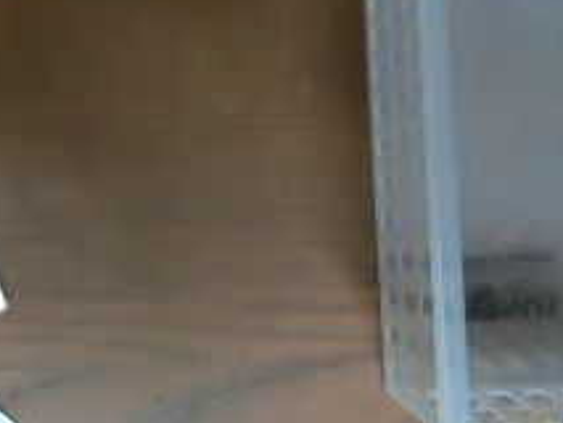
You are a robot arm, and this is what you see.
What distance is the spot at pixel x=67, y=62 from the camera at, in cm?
Roughly 30.8 centimetres from the viewpoint.
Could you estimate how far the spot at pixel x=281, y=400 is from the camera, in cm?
The depth is 32.1 centimetres.
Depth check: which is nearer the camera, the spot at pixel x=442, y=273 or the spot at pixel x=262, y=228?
That's the spot at pixel x=442, y=273.
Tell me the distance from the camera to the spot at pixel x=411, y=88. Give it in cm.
The depth is 27.1 centimetres.
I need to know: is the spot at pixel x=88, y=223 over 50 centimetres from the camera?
no
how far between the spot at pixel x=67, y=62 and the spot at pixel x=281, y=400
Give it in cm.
Somewhere around 14.6 centimetres.
